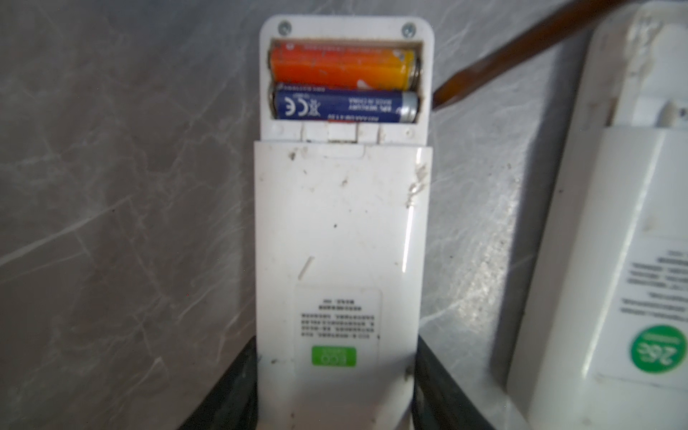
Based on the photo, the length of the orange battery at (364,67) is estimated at five centimetres.
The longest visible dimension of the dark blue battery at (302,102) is four centimetres.
